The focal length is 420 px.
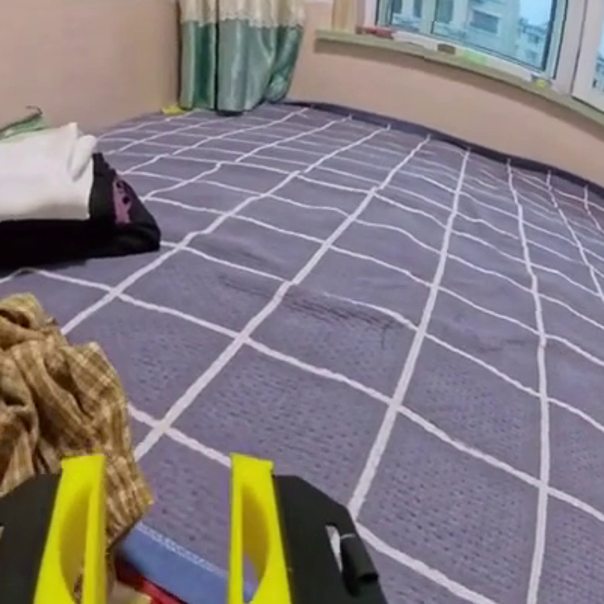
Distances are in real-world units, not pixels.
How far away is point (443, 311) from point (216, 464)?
1.536 feet

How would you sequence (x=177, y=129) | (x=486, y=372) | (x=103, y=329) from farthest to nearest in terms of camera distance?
(x=177, y=129) > (x=486, y=372) > (x=103, y=329)

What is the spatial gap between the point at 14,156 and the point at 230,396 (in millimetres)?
575

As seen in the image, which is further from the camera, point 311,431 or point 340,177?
point 340,177

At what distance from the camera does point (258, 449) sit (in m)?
0.386

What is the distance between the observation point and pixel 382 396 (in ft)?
1.604

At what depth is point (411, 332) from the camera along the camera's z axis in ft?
2.019

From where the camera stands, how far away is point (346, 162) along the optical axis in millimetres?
1373

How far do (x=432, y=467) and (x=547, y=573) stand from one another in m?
0.162

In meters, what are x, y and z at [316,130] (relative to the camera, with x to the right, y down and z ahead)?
(0.085, -0.723, 1.819)

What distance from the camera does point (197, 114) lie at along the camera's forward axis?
6.434 feet

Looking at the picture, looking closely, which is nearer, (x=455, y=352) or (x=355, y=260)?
(x=455, y=352)

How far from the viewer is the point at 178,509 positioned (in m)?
0.310

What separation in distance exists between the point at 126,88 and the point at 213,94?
39.8cm

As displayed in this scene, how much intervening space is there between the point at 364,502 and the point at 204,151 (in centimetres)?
120.7

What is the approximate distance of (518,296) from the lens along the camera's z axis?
81.4 cm

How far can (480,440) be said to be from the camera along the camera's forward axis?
1.532ft

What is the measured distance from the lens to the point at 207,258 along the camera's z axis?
68.5 centimetres

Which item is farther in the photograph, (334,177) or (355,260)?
(334,177)

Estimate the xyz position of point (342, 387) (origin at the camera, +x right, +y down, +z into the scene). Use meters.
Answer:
(0.047, 0.094, 0.486)

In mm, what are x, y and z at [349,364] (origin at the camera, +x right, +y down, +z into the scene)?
(59, 74, 525)

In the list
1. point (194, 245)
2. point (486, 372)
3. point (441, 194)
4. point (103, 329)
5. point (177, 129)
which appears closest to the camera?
point (103, 329)

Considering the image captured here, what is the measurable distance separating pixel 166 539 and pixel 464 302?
2.048 feet
